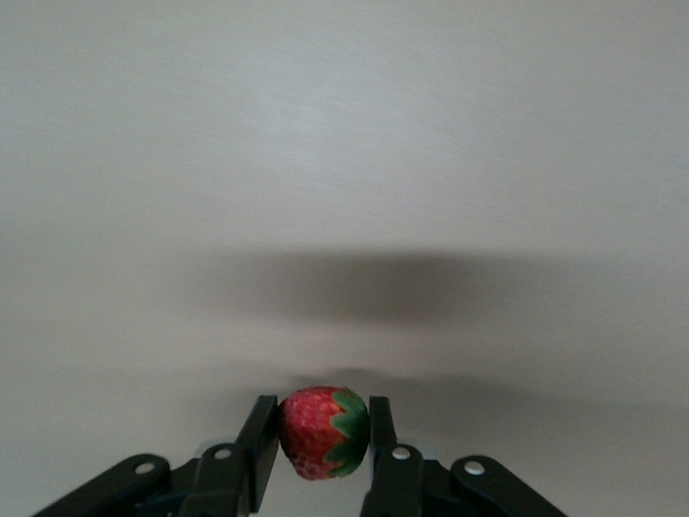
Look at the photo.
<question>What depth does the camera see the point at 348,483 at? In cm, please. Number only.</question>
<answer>19.5</answer>
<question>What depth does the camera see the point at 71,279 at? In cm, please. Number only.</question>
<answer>18.8</answer>
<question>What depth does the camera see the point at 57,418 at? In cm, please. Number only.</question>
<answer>19.9</answer>
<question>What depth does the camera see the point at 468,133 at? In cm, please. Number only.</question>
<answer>16.8</answer>
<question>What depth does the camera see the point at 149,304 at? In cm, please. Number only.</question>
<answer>18.7</answer>
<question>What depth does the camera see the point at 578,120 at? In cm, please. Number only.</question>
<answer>16.6</answer>
